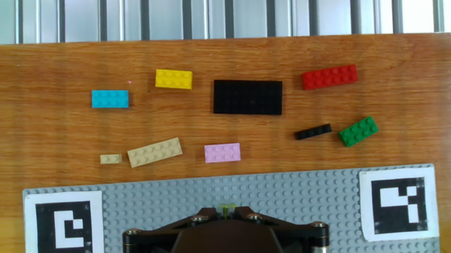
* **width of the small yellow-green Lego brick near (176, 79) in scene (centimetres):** 1.6
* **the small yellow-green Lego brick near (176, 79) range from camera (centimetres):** 29.1
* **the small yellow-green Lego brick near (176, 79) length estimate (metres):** 0.032
